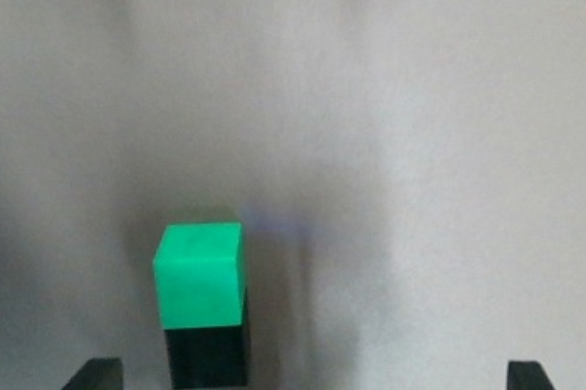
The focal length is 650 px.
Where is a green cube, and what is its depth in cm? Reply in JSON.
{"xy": [197, 258], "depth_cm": 25.0}
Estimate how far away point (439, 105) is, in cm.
28.7
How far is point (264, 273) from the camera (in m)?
0.30
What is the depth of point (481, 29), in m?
0.28
